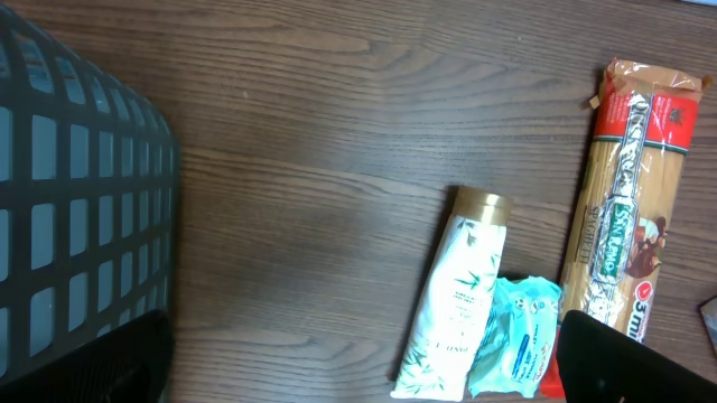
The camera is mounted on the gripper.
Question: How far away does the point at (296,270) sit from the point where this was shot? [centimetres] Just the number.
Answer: 34.7

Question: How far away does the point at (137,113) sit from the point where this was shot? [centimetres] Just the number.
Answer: 23.7

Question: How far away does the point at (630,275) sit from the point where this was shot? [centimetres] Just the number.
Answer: 32.6

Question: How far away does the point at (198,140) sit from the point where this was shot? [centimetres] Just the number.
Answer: 33.2

